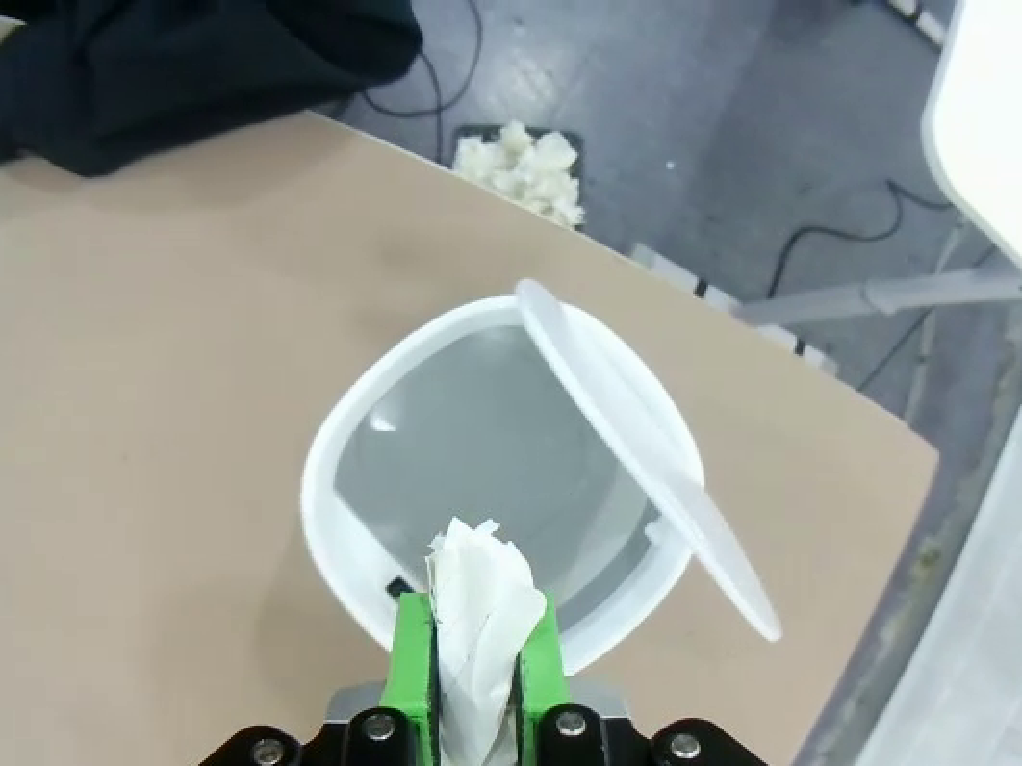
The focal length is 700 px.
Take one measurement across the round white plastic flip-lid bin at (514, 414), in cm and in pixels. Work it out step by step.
Actual size ≈ 13.5 cm
Edges: (423, 327), (581, 666)
Size in the image = √((581 - 423)² + (666 - 327)²) = 374 px
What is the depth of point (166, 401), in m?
0.329
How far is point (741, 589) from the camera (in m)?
0.147
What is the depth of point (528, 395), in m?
0.347
